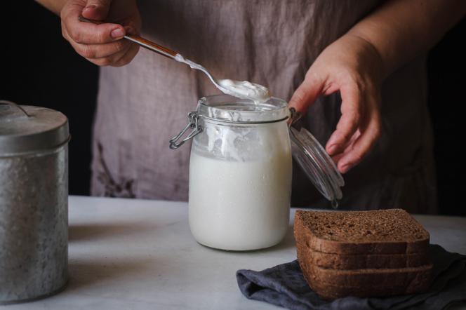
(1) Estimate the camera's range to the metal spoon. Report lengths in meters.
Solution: 0.972 metres
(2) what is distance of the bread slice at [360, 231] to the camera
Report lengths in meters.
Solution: 0.883 metres
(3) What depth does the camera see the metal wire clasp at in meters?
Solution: 0.953 metres
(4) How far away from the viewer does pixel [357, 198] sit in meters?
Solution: 1.304 metres
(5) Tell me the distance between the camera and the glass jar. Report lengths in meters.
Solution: 0.936 metres
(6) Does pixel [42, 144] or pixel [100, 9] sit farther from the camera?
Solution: pixel [100, 9]
